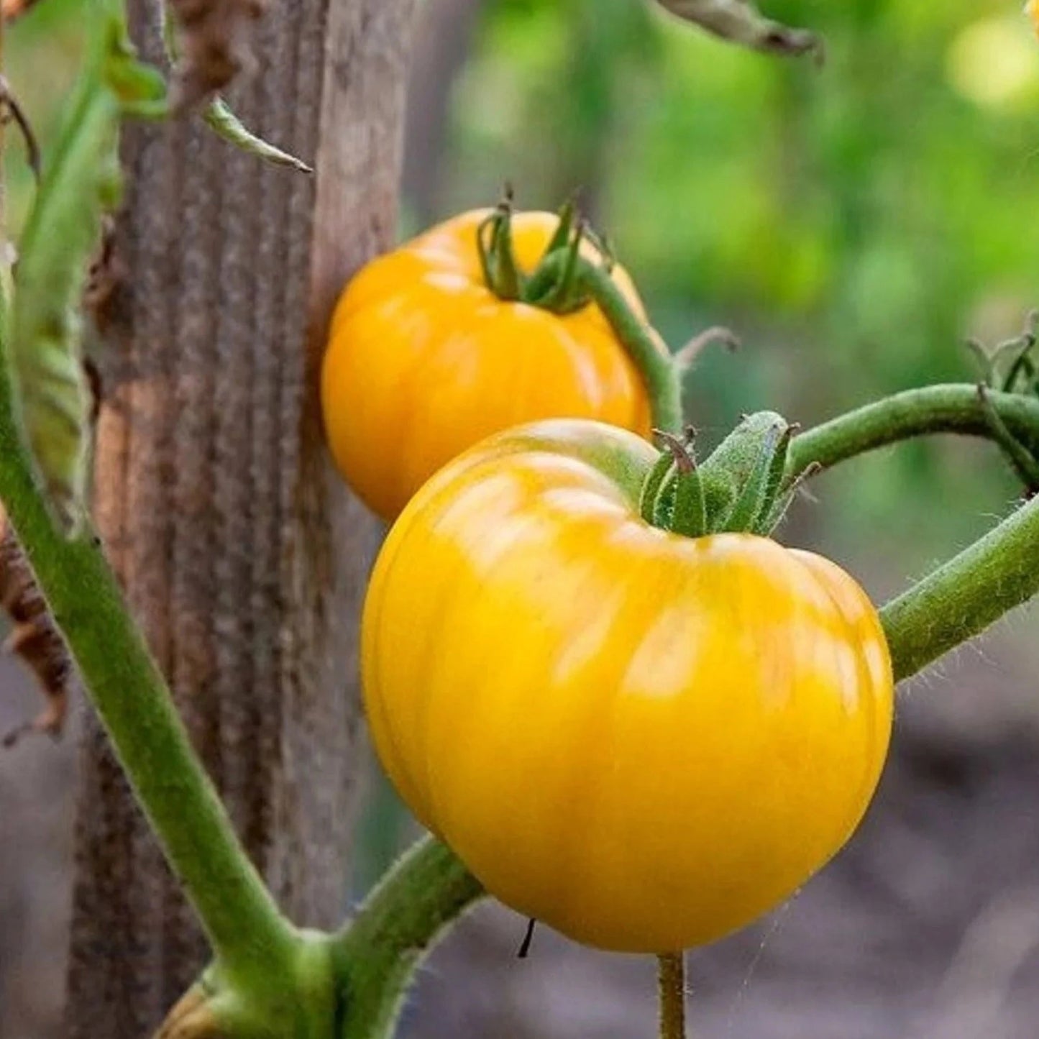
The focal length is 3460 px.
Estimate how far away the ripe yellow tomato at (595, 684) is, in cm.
53.0
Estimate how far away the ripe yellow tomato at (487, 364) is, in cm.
64.9
